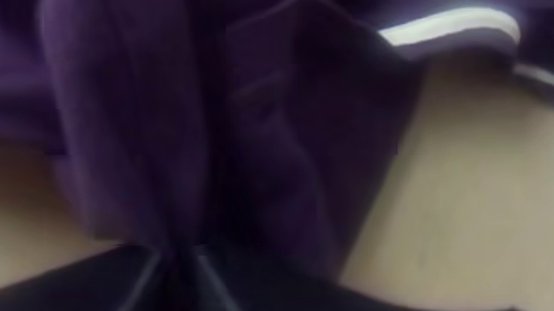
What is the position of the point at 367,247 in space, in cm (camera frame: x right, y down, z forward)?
(3.1, 3.1, 16.1)

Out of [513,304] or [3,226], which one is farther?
[513,304]

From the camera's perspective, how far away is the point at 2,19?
113 millimetres

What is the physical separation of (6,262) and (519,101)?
8.58 inches

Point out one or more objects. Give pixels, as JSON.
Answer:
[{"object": "narrow white band", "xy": [451, 23]}]

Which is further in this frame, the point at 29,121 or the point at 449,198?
the point at 449,198

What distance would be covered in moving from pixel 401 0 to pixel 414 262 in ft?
0.295

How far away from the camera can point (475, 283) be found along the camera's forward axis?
0.175 metres

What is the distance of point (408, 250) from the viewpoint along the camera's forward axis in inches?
6.59

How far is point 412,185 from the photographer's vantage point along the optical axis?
6.89 inches

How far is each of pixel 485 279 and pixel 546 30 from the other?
109mm

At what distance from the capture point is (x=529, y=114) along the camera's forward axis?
211 millimetres

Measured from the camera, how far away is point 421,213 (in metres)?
0.173

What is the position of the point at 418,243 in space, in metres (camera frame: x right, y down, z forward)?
(0.052, 0.032, 0.170)

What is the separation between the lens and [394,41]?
0.145m

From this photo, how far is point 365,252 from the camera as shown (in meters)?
0.161

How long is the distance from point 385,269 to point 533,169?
0.095 m
